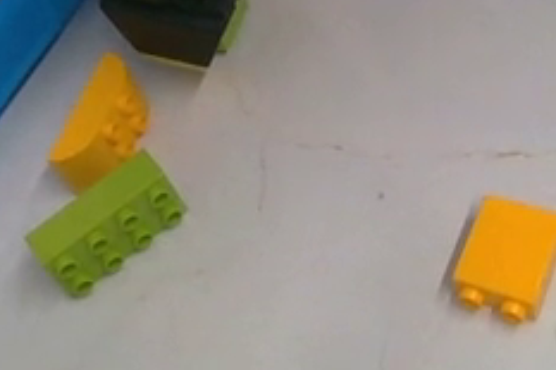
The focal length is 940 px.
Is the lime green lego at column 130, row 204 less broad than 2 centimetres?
nope
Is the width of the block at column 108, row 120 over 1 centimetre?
yep
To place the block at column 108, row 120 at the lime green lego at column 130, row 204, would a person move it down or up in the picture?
down
